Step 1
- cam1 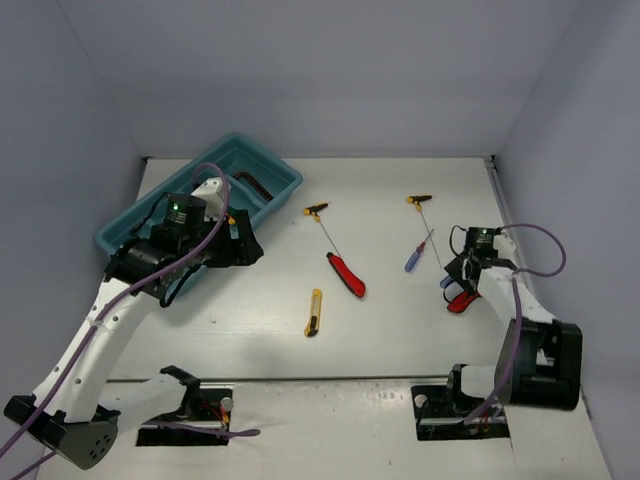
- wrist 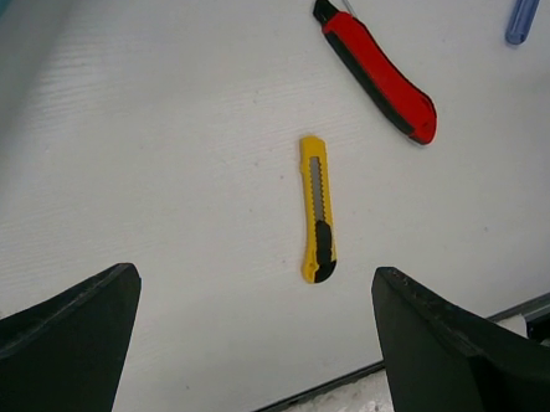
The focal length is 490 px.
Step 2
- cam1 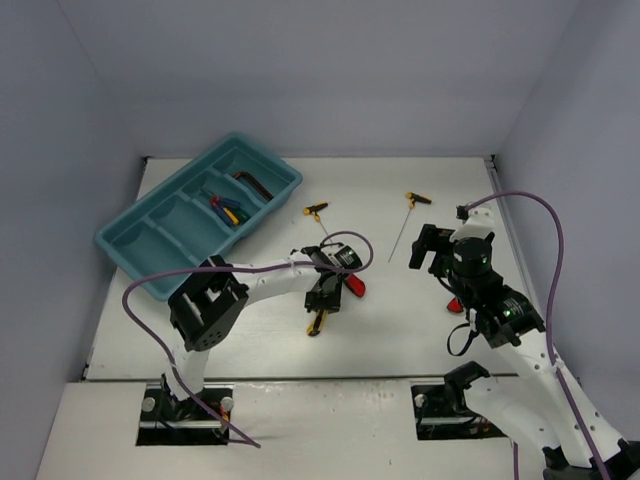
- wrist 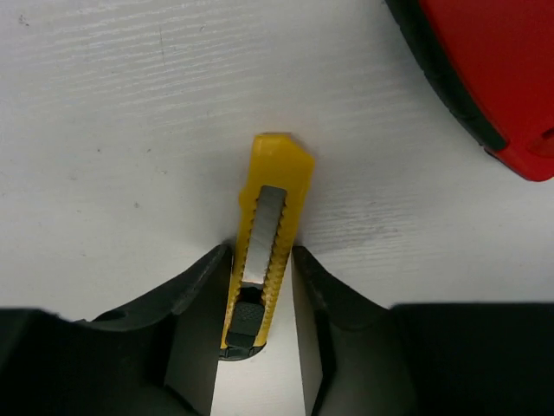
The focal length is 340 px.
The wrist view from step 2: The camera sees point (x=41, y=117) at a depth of 11.2 cm.
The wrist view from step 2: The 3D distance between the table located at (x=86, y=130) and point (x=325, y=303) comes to 9.7 cm.
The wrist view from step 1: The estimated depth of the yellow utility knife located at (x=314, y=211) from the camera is 42.2 cm.
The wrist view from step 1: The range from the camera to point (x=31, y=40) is 34.5 cm.
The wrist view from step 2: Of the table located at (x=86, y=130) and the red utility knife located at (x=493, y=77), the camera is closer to the red utility knife.
